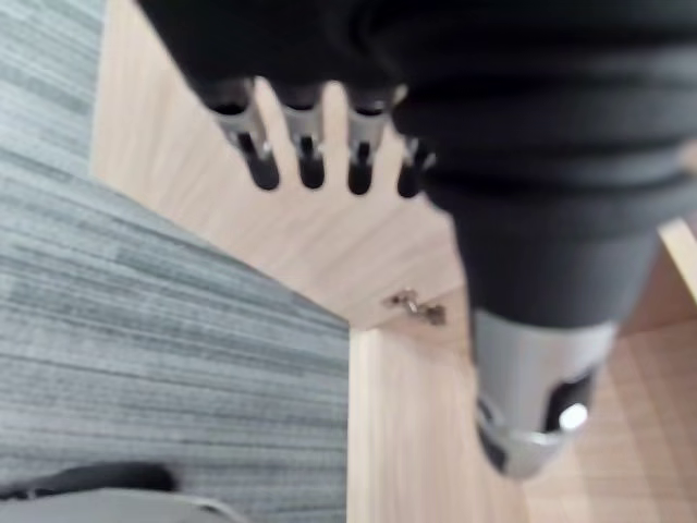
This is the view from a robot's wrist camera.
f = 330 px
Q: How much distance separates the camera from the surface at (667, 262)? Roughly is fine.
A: Approximately 270 millimetres.
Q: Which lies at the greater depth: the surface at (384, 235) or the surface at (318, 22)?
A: The surface at (384, 235).
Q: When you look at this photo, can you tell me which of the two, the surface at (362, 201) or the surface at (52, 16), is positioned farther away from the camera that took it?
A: The surface at (52, 16).
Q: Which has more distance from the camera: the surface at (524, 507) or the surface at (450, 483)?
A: The surface at (524, 507).
